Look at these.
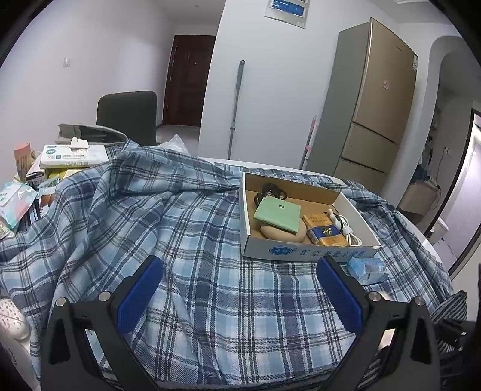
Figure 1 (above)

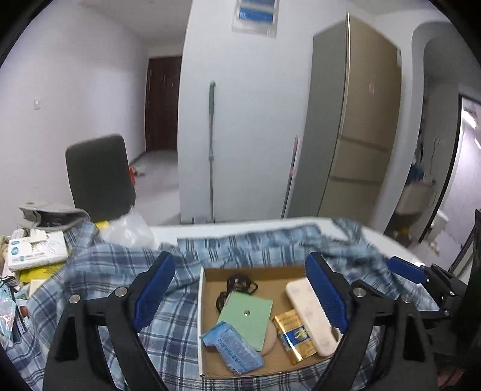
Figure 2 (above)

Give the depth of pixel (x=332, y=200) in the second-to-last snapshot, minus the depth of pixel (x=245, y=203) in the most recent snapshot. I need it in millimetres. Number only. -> -1140
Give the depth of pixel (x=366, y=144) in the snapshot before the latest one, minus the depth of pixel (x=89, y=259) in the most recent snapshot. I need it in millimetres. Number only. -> 752
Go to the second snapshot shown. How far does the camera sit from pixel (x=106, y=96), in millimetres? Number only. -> 1704
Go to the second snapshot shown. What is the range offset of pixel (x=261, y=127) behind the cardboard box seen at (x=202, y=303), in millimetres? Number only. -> 1021
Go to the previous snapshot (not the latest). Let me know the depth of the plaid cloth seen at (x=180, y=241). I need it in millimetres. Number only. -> 244
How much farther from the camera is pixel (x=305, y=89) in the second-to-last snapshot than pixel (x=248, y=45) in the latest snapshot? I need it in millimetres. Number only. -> 252
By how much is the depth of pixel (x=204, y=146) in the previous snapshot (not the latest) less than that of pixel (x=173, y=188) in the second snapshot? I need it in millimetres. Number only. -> 872
